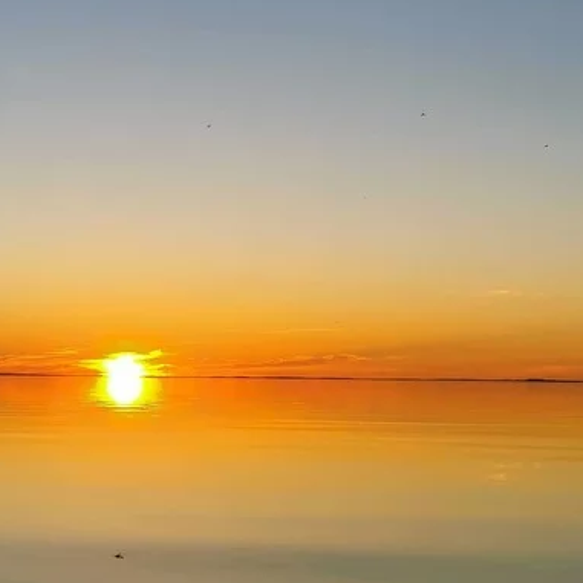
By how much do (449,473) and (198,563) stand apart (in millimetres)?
28321

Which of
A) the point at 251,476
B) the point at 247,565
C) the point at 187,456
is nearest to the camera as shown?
the point at 247,565

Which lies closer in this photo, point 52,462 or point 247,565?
point 247,565

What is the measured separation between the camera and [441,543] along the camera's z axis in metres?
38.7

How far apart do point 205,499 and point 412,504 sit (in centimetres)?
825

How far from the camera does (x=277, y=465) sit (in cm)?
6440

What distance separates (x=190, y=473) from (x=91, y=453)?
1328cm

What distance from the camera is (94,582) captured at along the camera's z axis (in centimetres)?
3116

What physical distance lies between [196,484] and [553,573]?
2442cm

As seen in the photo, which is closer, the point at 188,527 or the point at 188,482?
the point at 188,527

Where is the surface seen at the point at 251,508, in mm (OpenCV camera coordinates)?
(-1500, 8208, 46615)

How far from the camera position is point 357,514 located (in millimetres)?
45156

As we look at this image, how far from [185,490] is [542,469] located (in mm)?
20326

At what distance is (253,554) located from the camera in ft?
119

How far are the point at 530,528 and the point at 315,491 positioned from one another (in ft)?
40.4

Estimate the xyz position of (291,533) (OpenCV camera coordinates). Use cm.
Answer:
(0, 795, 4056)

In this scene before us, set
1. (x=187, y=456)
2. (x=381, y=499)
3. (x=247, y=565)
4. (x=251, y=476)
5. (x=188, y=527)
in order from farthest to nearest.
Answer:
(x=187, y=456) > (x=251, y=476) > (x=381, y=499) > (x=188, y=527) > (x=247, y=565)

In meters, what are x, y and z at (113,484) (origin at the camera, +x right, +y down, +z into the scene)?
(-7.88, 8.57, 54.75)

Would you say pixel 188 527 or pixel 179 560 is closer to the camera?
pixel 179 560

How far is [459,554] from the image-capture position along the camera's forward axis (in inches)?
1451

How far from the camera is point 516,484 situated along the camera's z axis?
5601 centimetres

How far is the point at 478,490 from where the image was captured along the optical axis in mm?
53485

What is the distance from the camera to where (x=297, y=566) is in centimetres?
3414
